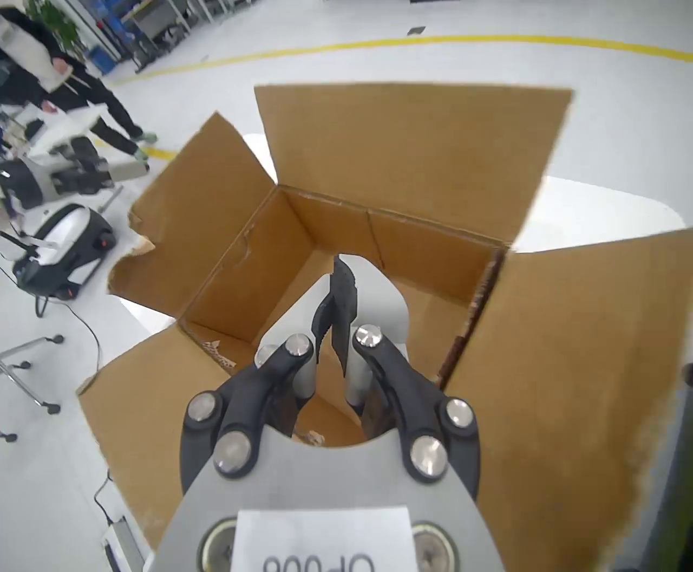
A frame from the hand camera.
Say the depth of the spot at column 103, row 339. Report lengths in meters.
1.489

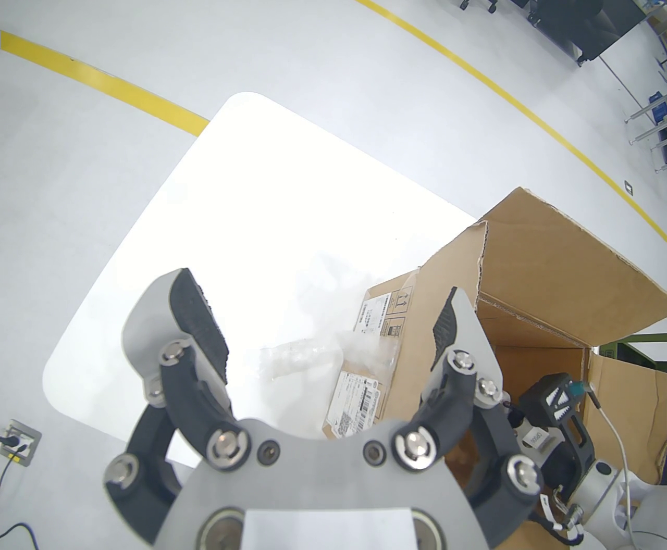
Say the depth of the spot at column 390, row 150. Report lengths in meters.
1.310

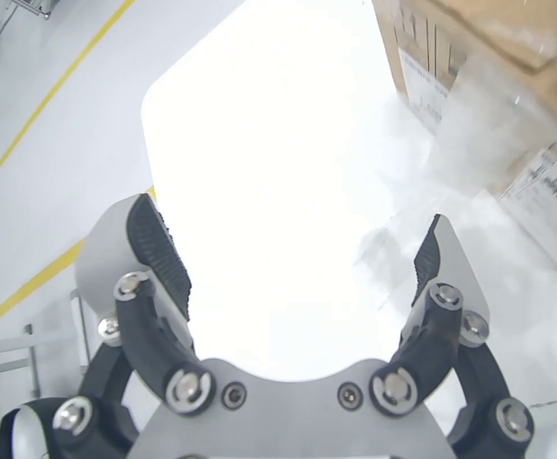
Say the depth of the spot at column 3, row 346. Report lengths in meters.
1.289

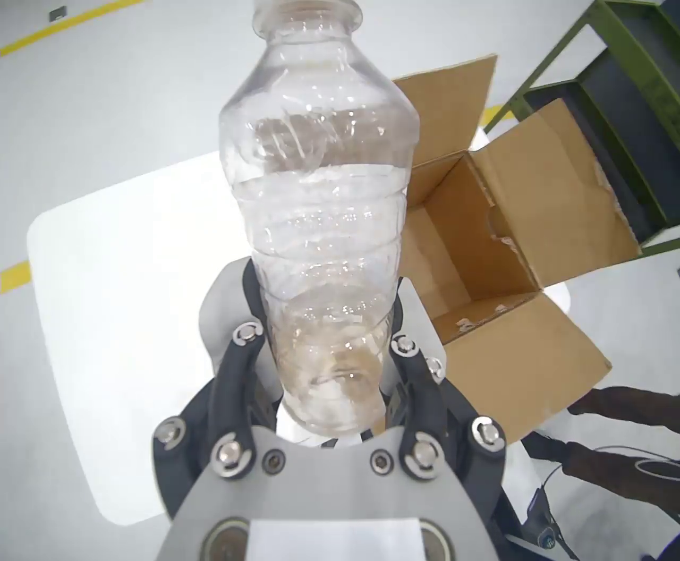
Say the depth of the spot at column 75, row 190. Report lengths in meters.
0.735

